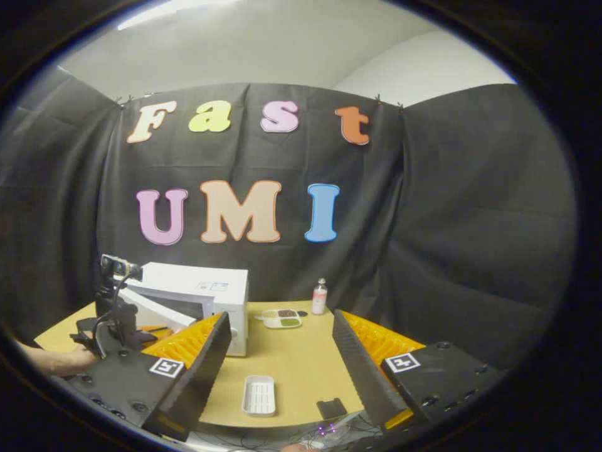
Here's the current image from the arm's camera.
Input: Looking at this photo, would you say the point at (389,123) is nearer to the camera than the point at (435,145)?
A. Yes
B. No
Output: B
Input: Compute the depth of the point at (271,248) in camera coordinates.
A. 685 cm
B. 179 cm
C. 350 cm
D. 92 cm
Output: D
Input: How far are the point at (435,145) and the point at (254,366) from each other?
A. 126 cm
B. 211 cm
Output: A
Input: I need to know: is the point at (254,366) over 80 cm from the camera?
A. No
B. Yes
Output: A
